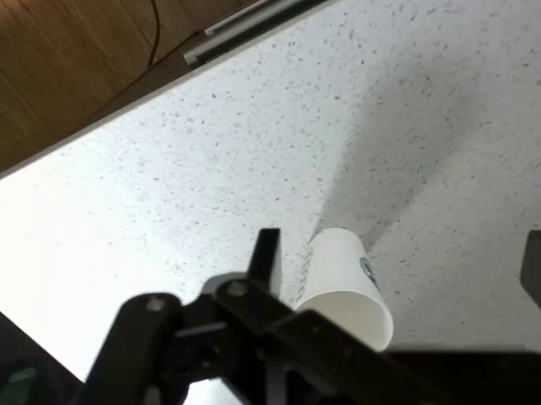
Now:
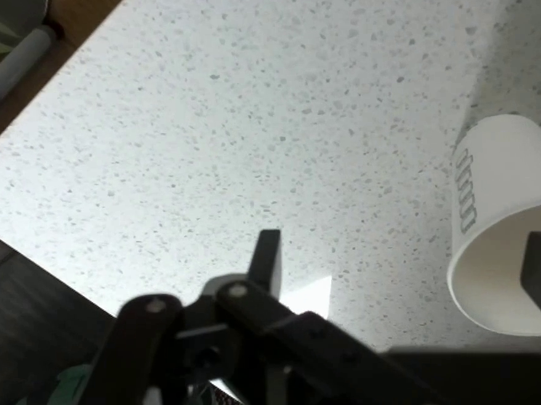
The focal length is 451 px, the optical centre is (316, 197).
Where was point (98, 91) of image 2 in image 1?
[69, 174]
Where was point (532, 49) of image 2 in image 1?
[354, 195]
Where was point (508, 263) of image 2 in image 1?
hidden
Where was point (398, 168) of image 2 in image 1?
hidden
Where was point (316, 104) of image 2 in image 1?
[222, 205]
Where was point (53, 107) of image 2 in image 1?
[30, 179]
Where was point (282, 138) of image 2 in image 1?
[197, 222]
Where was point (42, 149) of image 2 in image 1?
[11, 205]
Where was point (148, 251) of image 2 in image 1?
[78, 288]
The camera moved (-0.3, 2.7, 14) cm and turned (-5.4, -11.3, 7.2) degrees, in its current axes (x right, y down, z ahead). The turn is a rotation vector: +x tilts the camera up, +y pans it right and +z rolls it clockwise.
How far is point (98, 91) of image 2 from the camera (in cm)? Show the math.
In image 1: (69, 174)
Lens distortion: small
Corrected for the turn = (69, 174) rotated by (5.4, 11.3, -7.2) degrees = (170, 158)
Parallax in x = 170 - 98 = 72 px
Pixels from centre = 170 - 316 = -146 px
Depth = (focal length · move right - pixels from centre · move ahead) / parallax = (451 · (-0.3) - (-146) · 14) / 72 = (-135.3 - (-2044)) / 72 = 1908.7 / 72 = 26.5 cm
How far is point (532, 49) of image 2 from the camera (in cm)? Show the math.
In image 1: (354, 195)
Lens distortion: small
Corrected for the turn = (354, 195) rotated by (5.4, 11.3, -7.2) degrees = (443, 141)
Parallax in y = 141 - 49 = 92 px
Pixels from centre = 141 - 197 = -56 px
Depth = (focal length · move down - pixels from centre · move ahead) / parallax = (451 · 2.7 - (-56) · 14) / 92 = (1217.7 - (-784)) / 92 = 2001.7 / 92 = 21.8 cm
